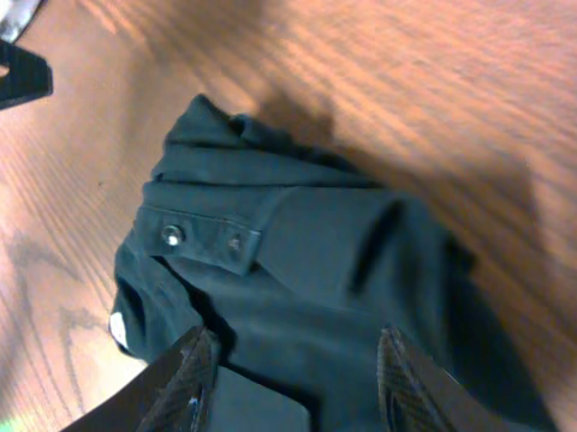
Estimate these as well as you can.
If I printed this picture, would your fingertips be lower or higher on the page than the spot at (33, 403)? higher
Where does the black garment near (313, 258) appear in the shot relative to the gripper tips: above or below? above
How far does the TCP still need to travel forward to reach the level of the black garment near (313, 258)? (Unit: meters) 0.075
